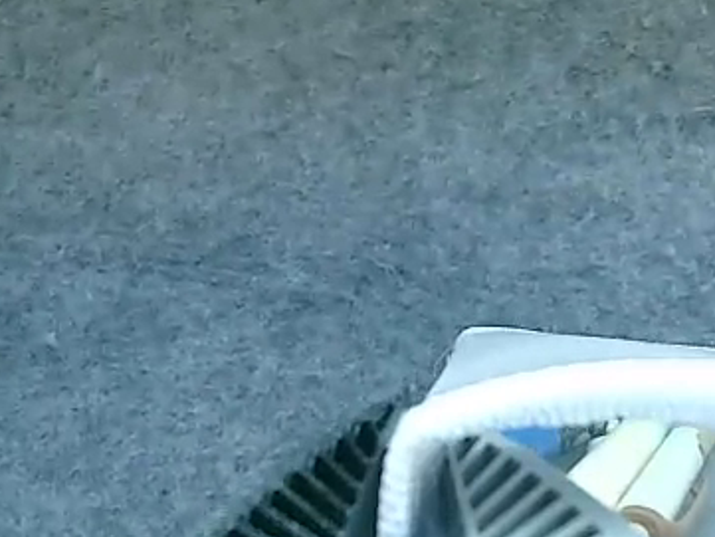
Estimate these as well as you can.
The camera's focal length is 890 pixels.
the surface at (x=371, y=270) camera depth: 301 mm
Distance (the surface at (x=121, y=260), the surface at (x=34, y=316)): 33 mm
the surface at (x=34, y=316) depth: 306 mm
